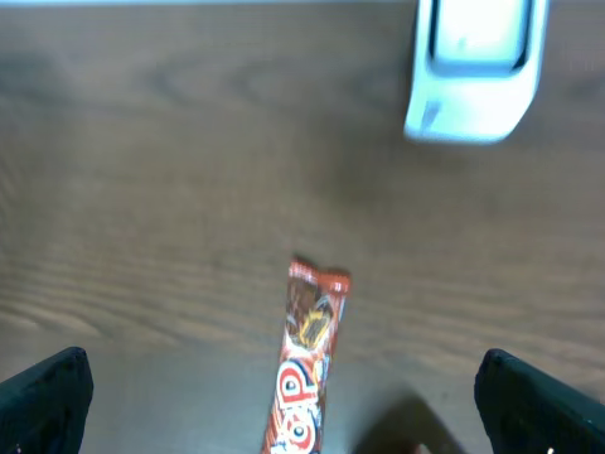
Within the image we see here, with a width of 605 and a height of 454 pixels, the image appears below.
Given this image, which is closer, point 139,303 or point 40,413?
point 40,413

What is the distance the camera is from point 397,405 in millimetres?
320

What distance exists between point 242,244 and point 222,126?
0.381ft

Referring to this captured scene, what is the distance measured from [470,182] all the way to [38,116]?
425 mm

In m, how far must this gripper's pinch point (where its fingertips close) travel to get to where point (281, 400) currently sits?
0.234

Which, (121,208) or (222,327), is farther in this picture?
(121,208)

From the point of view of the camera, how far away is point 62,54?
421 millimetres

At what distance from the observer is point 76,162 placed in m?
0.389

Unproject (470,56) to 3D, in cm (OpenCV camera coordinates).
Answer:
(12.4, -12.7, 31.0)

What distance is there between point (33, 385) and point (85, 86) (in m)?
0.416

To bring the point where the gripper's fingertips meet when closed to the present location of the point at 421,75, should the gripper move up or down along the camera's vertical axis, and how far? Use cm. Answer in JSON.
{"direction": "up", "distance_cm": 14.8}

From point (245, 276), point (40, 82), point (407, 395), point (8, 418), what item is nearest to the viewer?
point (8, 418)

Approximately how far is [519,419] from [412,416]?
26.0 centimetres

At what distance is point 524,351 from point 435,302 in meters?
0.074

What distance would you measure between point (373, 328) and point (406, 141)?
16.5 centimetres

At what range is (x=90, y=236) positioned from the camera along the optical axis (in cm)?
37.0

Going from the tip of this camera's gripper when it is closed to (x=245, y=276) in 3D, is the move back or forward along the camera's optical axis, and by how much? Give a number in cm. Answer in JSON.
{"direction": "forward", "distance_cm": 25.6}

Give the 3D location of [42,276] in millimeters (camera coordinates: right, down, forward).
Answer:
(-242, 46, 365)

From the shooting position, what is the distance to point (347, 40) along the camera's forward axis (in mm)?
398

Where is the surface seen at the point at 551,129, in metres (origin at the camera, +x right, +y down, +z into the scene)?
(0.214, -0.084, 0.362)

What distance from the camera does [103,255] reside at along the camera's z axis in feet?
1.197

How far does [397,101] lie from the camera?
379 mm

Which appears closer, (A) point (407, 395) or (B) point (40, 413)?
(B) point (40, 413)

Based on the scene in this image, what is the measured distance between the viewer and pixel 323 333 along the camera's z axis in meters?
0.318

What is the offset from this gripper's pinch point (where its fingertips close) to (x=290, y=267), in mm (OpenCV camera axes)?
(-5, 1, 254)

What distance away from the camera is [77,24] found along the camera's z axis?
0.428 metres

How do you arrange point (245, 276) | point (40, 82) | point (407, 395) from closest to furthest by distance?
point (407, 395) → point (245, 276) → point (40, 82)
